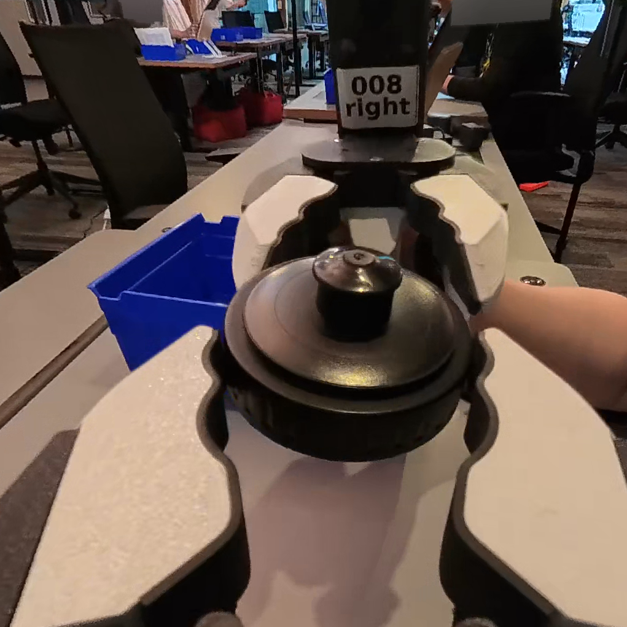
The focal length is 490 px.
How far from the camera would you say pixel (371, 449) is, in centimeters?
10.9 centimeters
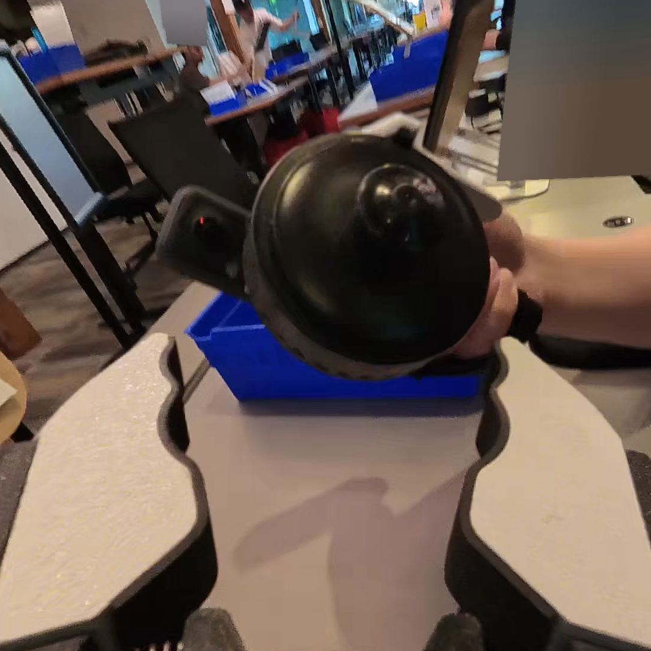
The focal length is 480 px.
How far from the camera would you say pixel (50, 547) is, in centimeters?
6.7 centimeters
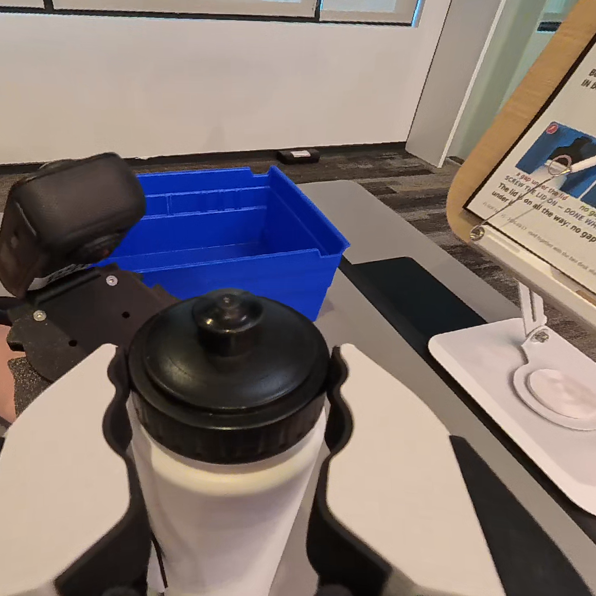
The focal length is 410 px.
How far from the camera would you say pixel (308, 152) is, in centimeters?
318.9 centimeters
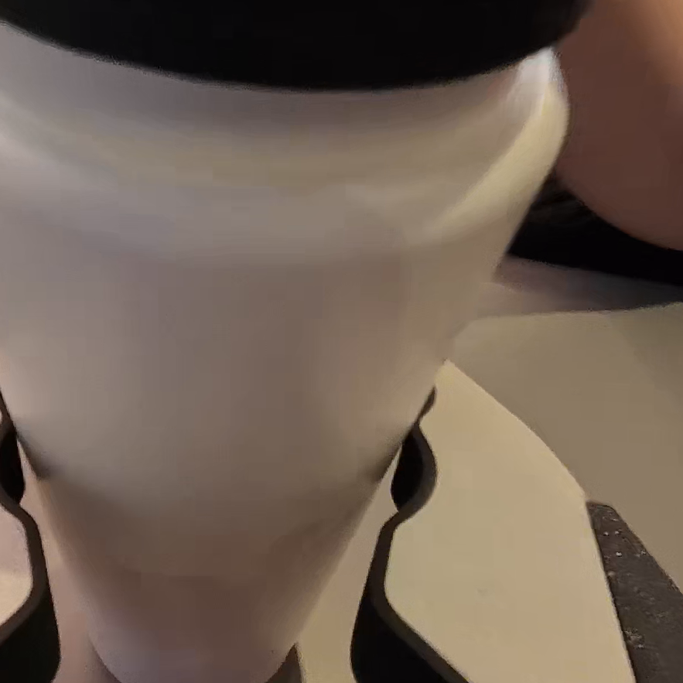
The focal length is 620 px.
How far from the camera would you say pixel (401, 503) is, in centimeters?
10.7 centimeters
